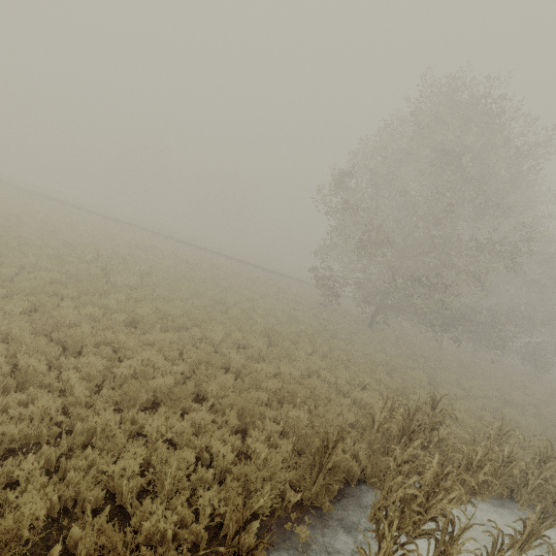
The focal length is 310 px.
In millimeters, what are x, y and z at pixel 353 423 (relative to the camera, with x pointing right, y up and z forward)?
(2160, -4170, 9087)

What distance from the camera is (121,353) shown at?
8091 mm

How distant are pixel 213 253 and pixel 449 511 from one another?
102 ft

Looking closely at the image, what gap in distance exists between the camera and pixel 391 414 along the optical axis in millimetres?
7886

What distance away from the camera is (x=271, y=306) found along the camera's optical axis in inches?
790

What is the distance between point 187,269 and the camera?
851 inches

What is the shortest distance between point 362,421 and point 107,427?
638 centimetres

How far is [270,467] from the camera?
586 centimetres

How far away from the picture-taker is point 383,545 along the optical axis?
4.78m

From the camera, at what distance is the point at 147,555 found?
12.9 feet

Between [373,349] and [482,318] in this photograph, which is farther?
[482,318]

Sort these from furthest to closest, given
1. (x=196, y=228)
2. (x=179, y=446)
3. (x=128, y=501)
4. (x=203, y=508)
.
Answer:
(x=196, y=228), (x=179, y=446), (x=203, y=508), (x=128, y=501)

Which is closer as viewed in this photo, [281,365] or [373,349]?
[281,365]

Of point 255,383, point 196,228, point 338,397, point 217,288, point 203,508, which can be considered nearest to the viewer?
point 203,508

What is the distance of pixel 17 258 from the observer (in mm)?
11610

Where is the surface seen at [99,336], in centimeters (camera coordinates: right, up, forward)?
(-482, -156, 830)

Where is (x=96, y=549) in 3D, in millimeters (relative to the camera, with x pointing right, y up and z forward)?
(-2239, -3341, 3861)

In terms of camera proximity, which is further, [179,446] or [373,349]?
[373,349]

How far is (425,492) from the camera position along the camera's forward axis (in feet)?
19.8

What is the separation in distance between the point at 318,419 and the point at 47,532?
6.26 metres
